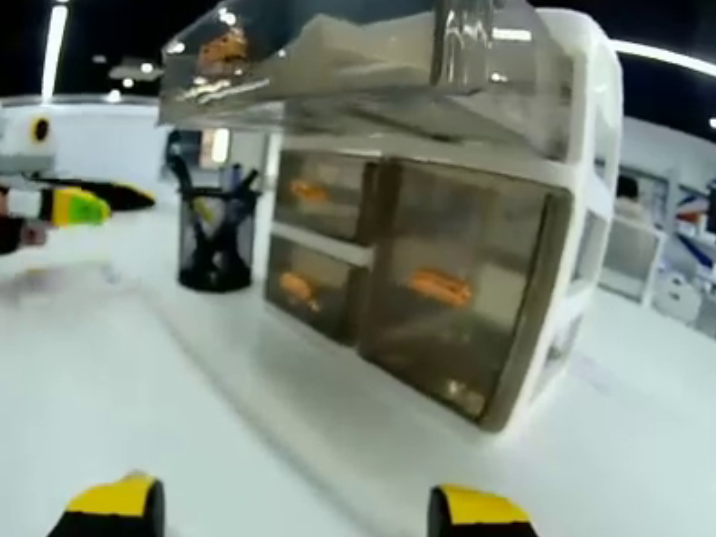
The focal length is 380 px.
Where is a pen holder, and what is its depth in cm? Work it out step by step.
Location: (217, 221)
Endpoints: (180, 238), (252, 242)
Size in the image = √((252 − 180)² + (242 − 238)²) = 72 px
Physical size ≈ 7.3 cm
Distance from the camera = focal length × physical size ÷ size in the image = 380 × 7.3 ÷ 72 = 38.5 cm
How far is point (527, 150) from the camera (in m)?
0.144
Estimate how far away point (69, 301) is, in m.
0.302
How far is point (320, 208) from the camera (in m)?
0.263
